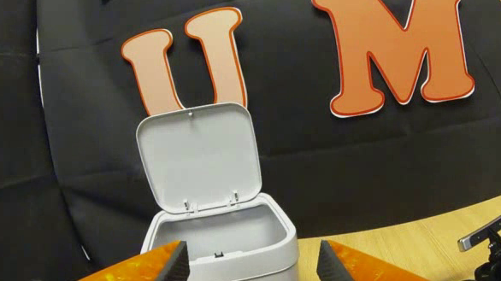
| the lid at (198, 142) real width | 20.7 centimeters |
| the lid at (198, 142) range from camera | 46.7 centimeters |
